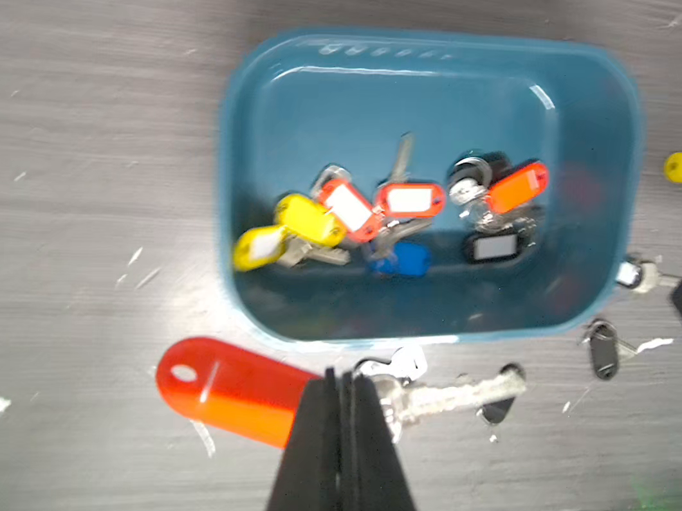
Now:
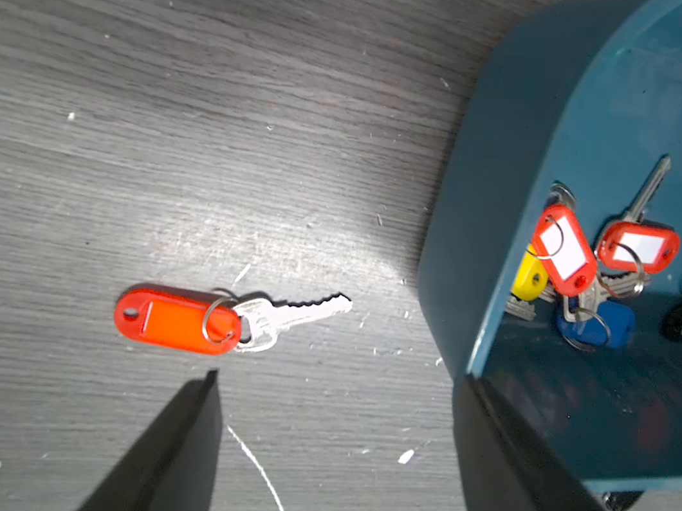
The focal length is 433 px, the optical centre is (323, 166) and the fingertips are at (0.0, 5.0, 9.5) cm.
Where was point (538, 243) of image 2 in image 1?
[326, 207]
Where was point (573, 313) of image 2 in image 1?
[373, 254]
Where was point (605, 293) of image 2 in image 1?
[397, 237]
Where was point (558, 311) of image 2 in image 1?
[362, 254]
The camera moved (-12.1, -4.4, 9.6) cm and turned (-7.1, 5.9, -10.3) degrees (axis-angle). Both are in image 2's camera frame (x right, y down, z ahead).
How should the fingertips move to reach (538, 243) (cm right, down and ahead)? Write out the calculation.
In image 1: (326, 207)
Lens distortion: small
Corrected for the turn = (326, 207) rotated by (7.1, -5.9, 10.3) degrees = (279, 149)
Parallax in x = 279 − 538 = -259 px
Pixels from centre = 279 − 323 = -44 px
Depth = (focal length × move right − pixels from centre × move ahead) ÷ parallax = (433 × (-12.1) − (-44) × 9.6) ÷ (-259) = (-5239.3 − (-422.4)) ÷ (-259) = -4816.9 ÷ (-259) = 18.6 cm
Right of the camera ≈ 9.2 cm
Down from the camera ≈ 3.1 cm
From the fingertips = (right, down, depth) − fingertips = (9.2, 3.1, 18.6) − (0.0, 5.0, 9.5) = (9.2, -1.9, 9.1) cm
Is that point where the fingertips would close? no
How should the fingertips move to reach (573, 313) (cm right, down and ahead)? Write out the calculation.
In image 1: (373, 254)
Lens distortion: small
Corrected for the turn = (373, 254) rotated by (7.1, -5.9, 10.3) degrees = (317, 203)
Parallax in x = 317 − 573 = -256 px
Pixels from centre = 317 − 323 = -6 px
Depth = (focal length × move right − pixels from centre × move ahead) ÷ parallax = (433 × (-12.1) − (-6) × 9.6) ÷ (-256) = (-5239.3 − (-57.6)) ÷ (-256) = -5181.7 ÷ (-256) = 20.2 cm
Right of the camera ≈ 11.7 cm
Down from the camera ≈ 6.5 cm
From the fingertips = (right, down, depth) − fingertips = (11.7, 6.5, 20.2) − (0.0, 5.0, 9.5) = (11.7, 1.5, 10.7) cm
Is that point where the fingertips would close? no
